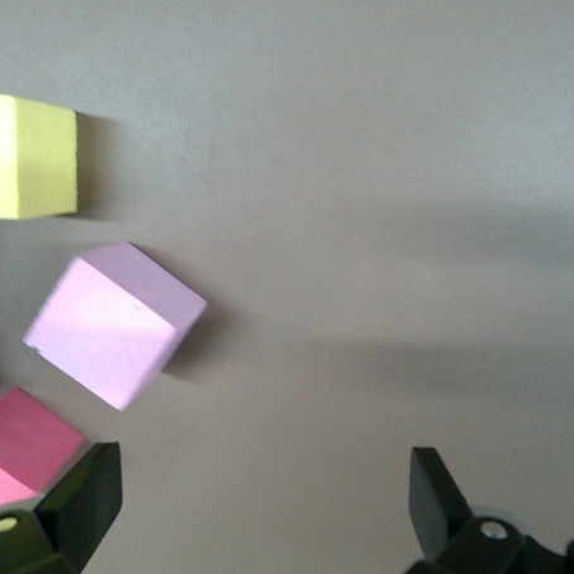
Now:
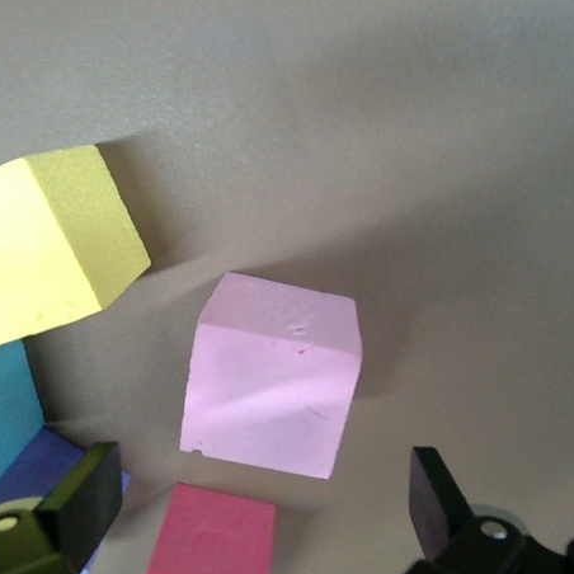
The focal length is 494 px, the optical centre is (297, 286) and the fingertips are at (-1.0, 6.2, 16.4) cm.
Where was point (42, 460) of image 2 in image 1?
out of view
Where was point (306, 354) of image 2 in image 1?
[140, 312]
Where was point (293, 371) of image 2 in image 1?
[126, 318]
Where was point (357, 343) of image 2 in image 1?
[182, 324]
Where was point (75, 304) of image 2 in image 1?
[1, 206]
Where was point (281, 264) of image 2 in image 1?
[166, 253]
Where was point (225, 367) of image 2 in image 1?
[81, 295]
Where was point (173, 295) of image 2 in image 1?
[80, 239]
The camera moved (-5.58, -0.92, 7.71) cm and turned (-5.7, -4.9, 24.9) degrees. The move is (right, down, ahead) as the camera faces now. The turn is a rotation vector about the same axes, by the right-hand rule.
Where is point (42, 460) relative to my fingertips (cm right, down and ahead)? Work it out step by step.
Same point in image 1: out of view, so can't triangulate
Depth by eye ≈ 25.5 cm
Right of the camera ≈ -13.3 cm
Down from the camera ≈ 9.1 cm
Offset = (right, down, depth) − fingertips = (-13.3, 9.1, 25.5) − (-1.0, 6.2, 16.4) = (-12.3, 2.9, 9.1) cm
Is that point where the fingertips would close? no
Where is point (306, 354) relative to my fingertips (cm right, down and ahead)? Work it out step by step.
Same point in image 1: (140, 312)
Lens distortion: small
Without the rotation = (140, 312) rotated by (5.7, 4.9, -24.9) degrees = (199, 317)
Disparity in x = 199 − 306 = -107 px
Pixels from centre = 199 − 297 = -98 px
Depth = (focal length × move right − pixels from centre × move ahead) ÷ disparity = (494 × (-5.58) − (-98) × 7.71) ÷ (-107) = (-2756.52 − (-755.58)) ÷ (-107) = -2000.94 ÷ (-107) = 18.7 cm
Right of the camera = (x − centre x) × depth ÷ focal length = (306 − 297) × 18.7 ÷ 494 = 0.3 cm
Down from the camera = (y − centre y) × depth ÷ focal length = (354 − 286) × 18.7 ÷ 494 = 2.6 cm
Offset = (right, down, depth) − fingertips = (0.3, 2.6, 18.7) − (-1.0, 6.2, 16.4) = (1.3, -3.6, 2.3) cm
Is that point where the fingertips would close? no
